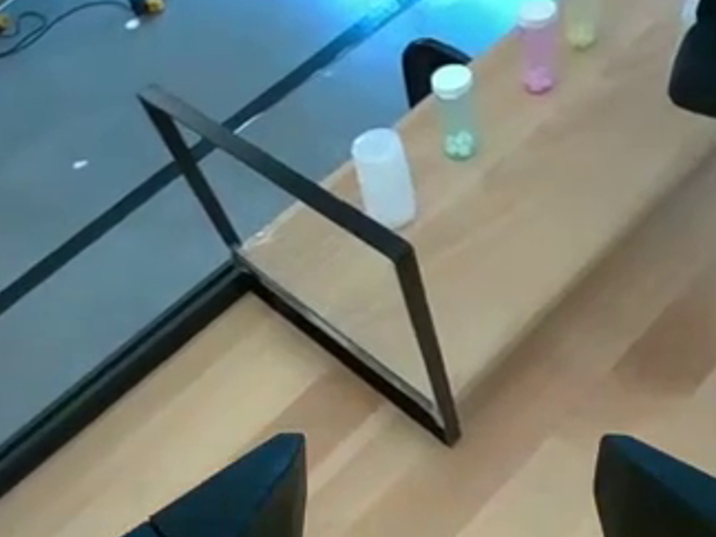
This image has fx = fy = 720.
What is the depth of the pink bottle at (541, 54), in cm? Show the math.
Actual size ≈ 6.1 cm
Endpoints: (537, 1), (544, 91)
Size in pixels = √((544 − 537)² + (91 − 1)²) = 90 px
Depth = focal length × actual size / size in pixels = 720 × 6.1 / 90 = 48.8 cm
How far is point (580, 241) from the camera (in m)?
0.449
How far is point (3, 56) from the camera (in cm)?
250.4
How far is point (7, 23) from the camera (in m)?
2.605
